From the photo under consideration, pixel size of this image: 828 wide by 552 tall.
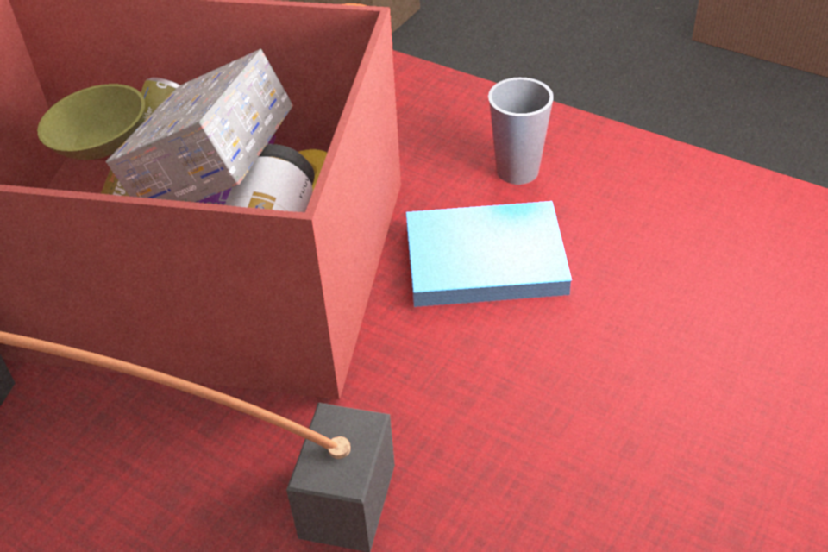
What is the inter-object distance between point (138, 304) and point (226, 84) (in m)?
0.203

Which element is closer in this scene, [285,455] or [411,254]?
[285,455]

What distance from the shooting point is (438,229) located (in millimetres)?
1020

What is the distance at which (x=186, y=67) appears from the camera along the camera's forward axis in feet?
3.382

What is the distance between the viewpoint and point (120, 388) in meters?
0.921

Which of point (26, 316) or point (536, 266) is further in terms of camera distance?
point (536, 266)

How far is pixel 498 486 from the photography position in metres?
0.831

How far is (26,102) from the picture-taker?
1.060 metres

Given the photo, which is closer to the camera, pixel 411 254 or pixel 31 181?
pixel 411 254

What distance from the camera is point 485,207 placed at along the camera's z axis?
104.1 centimetres

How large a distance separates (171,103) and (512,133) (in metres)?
0.351

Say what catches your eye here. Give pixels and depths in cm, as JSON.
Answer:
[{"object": "box", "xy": [486, 254], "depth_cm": 99.2}, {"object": "bowl", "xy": [92, 122], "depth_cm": 96.5}]

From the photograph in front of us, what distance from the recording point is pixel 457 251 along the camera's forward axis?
99.7 cm

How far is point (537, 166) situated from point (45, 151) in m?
0.546

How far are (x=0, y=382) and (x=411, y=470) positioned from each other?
384 mm

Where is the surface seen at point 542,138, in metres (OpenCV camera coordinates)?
(0.137, -0.146, 1.061)

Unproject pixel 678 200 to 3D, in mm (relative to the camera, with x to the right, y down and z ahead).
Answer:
(284, -81, 1070)

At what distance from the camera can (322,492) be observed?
74.6 cm
